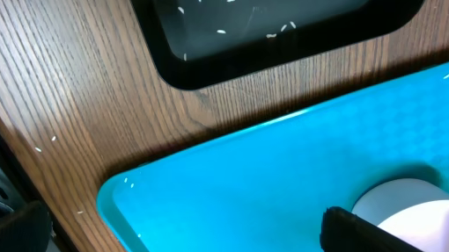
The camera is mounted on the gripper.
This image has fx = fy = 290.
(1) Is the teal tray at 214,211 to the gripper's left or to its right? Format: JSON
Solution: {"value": "right"}
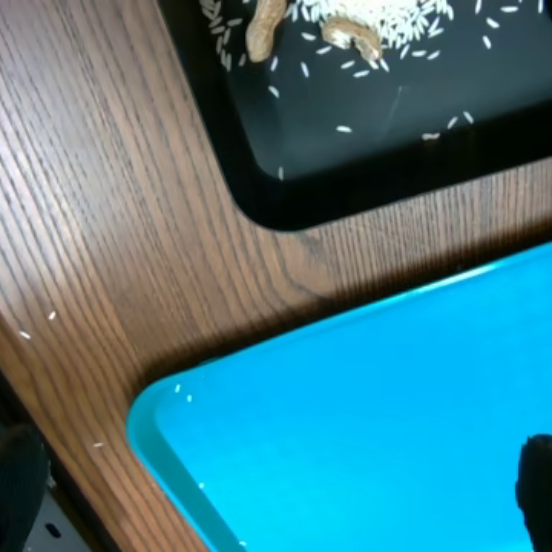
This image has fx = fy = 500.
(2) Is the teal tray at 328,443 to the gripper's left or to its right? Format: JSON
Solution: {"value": "right"}
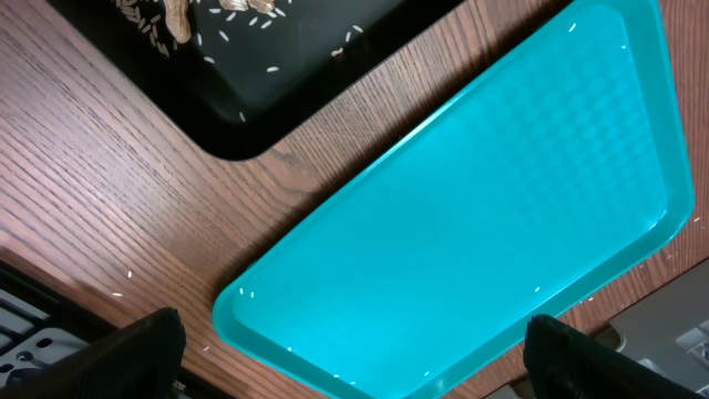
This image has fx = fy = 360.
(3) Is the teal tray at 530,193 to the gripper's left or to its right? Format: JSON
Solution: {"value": "right"}
